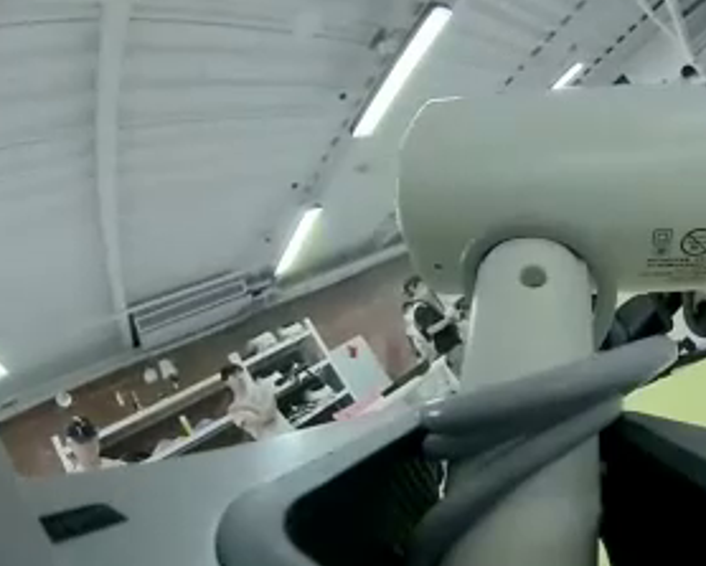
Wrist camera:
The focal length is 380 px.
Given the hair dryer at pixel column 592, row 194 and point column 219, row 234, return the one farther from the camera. Point column 219, row 234 is farther.
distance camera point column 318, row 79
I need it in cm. That's 273.7 cm.
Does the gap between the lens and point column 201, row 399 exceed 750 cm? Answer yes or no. no
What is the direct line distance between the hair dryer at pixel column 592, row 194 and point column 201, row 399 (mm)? 5025 mm
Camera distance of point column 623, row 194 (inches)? I'd estimate 3.2 in.
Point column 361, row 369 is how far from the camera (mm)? 5181 mm from the camera.
